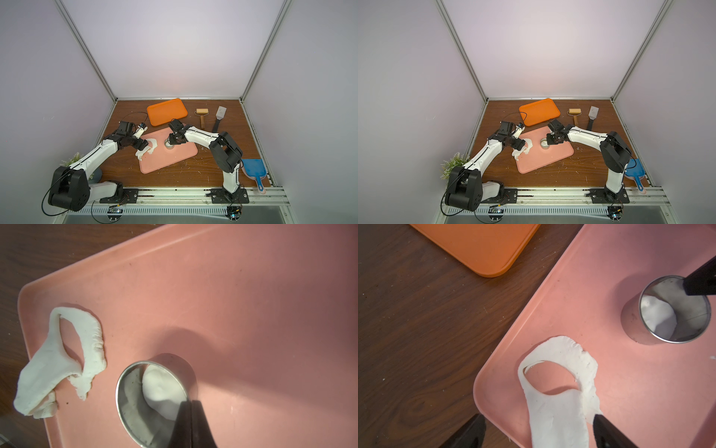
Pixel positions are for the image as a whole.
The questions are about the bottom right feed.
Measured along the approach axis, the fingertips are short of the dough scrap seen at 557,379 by 62 millimetres.
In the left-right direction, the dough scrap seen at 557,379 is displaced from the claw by 27 millimetres right.
